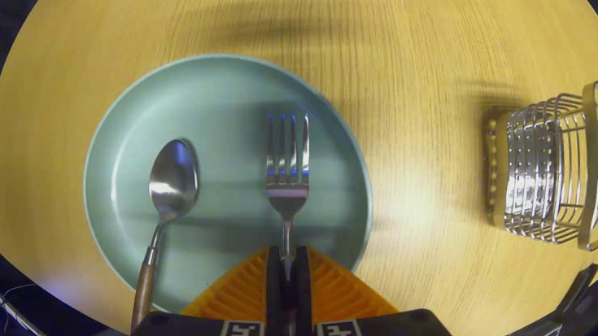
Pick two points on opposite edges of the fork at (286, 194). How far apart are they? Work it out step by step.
True span ≈ 2.4 cm
Endpoints: (267, 194), (307, 194)
Span in the image = 307 - 267 = 40 px
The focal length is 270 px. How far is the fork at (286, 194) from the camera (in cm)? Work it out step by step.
Depth = focal length · true span / span in the image = 270 · 2.4 / 40 = 16.2 cm
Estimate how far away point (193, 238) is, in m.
0.17
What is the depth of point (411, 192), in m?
0.17
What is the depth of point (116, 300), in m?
0.18
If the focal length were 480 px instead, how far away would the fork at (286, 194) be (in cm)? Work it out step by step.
Depth = focal length · true span / span in the image = 480 · 2.4 / 40 = 28.8 cm
